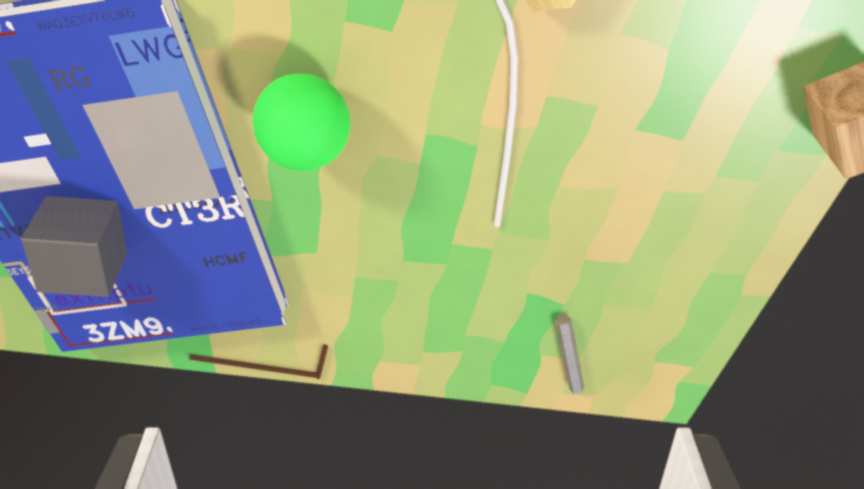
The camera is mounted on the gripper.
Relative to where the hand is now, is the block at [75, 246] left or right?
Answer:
left
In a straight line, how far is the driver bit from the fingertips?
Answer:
0.339m
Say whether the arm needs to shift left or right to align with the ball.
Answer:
left
